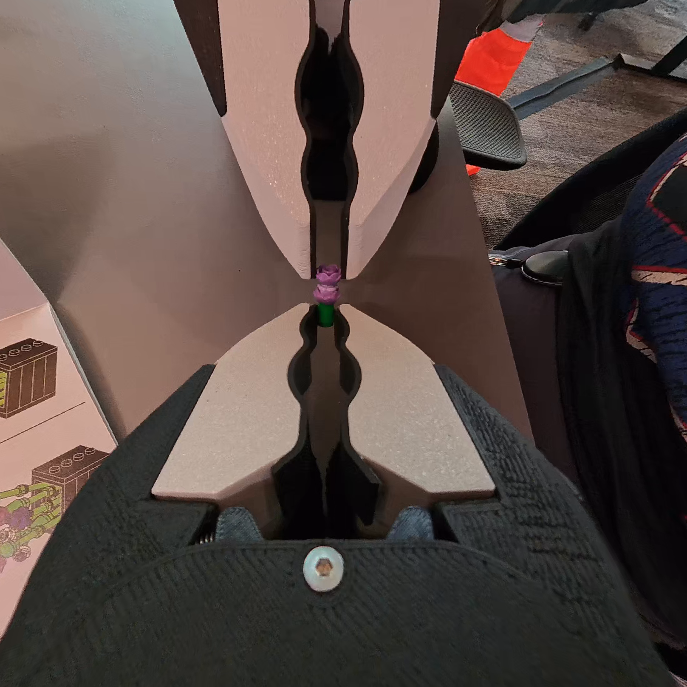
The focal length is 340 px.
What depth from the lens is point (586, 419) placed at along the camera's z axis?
0.187 m

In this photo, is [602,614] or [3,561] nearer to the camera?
[602,614]

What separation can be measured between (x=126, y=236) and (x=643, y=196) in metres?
0.239

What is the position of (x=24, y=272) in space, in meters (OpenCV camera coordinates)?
(-0.123, -0.028, 0.124)

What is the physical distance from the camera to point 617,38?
1.914m

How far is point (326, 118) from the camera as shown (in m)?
0.168

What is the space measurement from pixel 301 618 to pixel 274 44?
0.134m

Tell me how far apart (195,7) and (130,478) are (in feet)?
0.409

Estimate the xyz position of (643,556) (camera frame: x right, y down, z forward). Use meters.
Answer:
(0.141, 0.100, 0.173)

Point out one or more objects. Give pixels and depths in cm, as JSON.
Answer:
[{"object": "table", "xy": [95, 146], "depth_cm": 16.1}]

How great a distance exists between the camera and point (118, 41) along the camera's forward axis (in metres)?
0.183

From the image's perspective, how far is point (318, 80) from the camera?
14.6 cm

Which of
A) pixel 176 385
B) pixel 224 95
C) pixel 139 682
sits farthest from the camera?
pixel 176 385

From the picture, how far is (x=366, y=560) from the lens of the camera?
0.051m

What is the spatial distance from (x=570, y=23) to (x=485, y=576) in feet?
8.973

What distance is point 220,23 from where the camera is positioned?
0.307 ft

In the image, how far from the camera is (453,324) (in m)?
0.188

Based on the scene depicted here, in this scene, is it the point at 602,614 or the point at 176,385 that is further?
the point at 176,385
